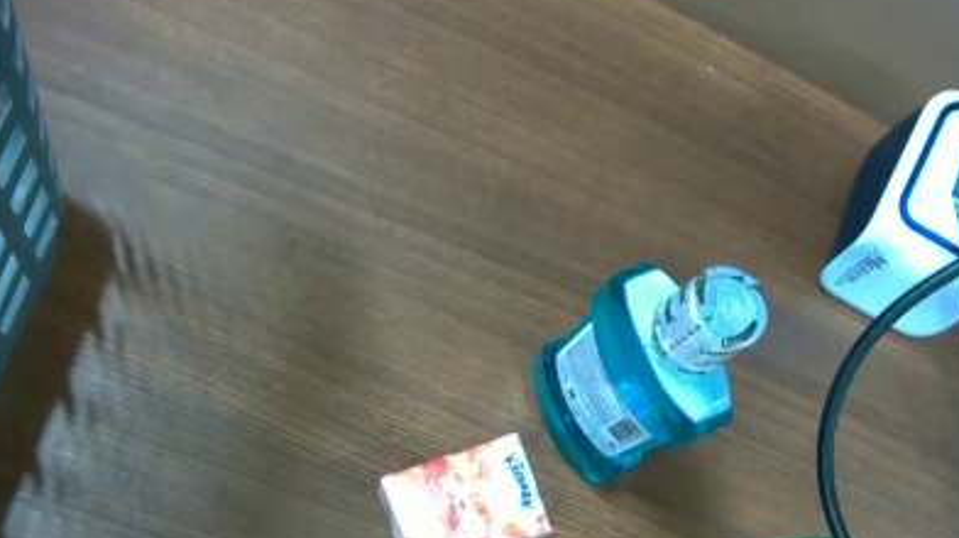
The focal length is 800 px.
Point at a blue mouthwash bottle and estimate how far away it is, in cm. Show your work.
Location: (632, 372)
Endpoints: (616, 278), (692, 442)
Apparent size = √((692 − 616)² + (442 − 278)²) = 181 px
Real size ≈ 7.3 cm
Distance = focal length × real size ÷ apparent size = 800 × 7.3 ÷ 181 = 32.3 cm
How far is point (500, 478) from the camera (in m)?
0.388
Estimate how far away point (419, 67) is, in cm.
48.3
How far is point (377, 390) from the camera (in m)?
0.417
